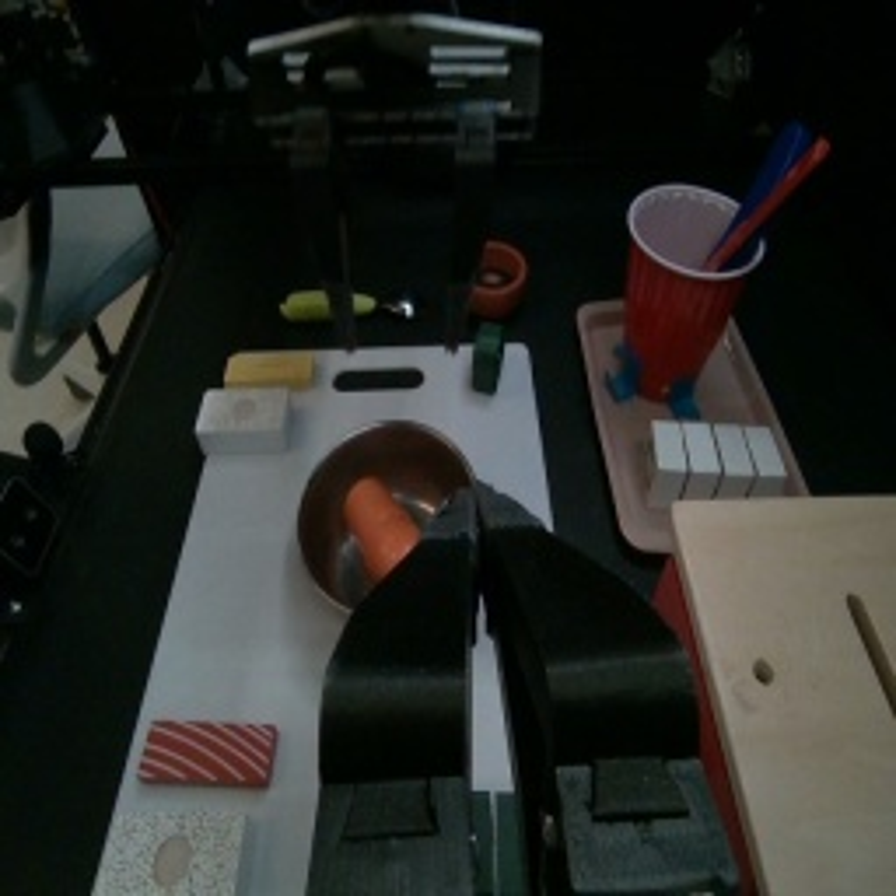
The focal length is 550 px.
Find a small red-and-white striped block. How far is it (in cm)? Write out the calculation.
Position in the image: (215, 754)
Edge pixels: (145, 754), (274, 754)
Span in the image = 274 - 145 = 129 px
Physical span ≈ 7.3 cm
Depth = focal length × physical span / span in the image = 550 × 7.3 / 129 = 31.1 cm
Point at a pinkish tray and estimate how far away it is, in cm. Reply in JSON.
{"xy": [729, 386], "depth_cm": 48.2}
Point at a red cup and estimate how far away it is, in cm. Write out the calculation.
Position in the image: (677, 313)
Edge pixels: (628, 292), (740, 296)
Span in the image = √((740 - 628)² + (296 - 292)²) = 112 px
Physical span ≈ 7.9 cm
Depth = focal length × physical span / span in the image = 550 × 7.9 / 112 = 38.8 cm
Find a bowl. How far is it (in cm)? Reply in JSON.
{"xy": [421, 467], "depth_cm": 40.2}
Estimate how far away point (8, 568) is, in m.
0.366
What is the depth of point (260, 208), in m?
0.652
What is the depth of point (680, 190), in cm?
44.3
